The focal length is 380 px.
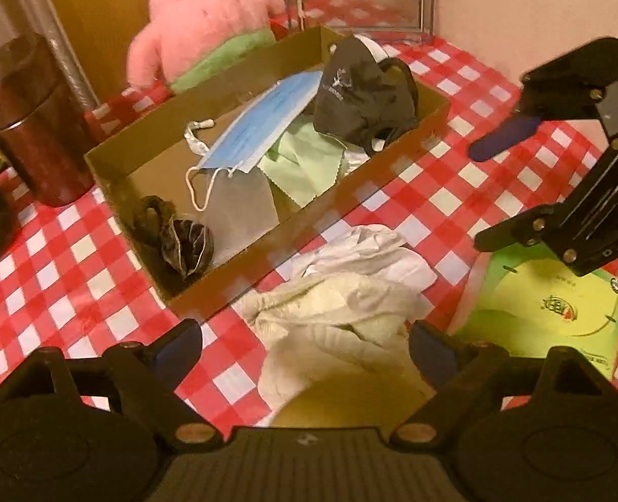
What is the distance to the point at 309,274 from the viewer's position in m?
0.287

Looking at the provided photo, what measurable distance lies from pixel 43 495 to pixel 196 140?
0.418 metres

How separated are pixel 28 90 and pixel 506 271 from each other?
0.456 meters

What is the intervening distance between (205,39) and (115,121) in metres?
0.184

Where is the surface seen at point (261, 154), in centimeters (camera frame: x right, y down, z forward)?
(-4.5, -9.1, 34.8)

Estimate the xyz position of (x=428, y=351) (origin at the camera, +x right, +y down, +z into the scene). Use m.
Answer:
(0.038, 0.032, 0.114)

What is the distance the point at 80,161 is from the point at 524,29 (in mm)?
605

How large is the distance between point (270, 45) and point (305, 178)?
0.194 meters

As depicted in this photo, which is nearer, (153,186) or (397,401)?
(397,401)

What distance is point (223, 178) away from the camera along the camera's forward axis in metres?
0.352

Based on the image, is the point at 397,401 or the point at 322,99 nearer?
the point at 397,401

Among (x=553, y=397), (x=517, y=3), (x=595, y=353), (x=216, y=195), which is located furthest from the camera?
(x=517, y=3)

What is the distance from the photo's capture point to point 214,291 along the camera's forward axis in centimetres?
29.4

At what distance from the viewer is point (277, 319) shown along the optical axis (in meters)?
0.258

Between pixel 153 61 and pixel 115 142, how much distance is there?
0.108m

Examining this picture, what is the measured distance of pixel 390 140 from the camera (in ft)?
1.190

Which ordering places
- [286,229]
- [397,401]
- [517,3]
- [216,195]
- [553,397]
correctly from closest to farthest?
[553,397]
[397,401]
[286,229]
[216,195]
[517,3]

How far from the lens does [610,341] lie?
210mm

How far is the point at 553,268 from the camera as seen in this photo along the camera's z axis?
0.241m

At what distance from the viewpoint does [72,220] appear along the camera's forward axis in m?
0.382

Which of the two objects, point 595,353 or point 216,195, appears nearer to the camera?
point 595,353

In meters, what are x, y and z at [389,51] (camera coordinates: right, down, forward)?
(0.121, -0.294, 0.497)

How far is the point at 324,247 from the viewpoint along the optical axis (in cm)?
31.6
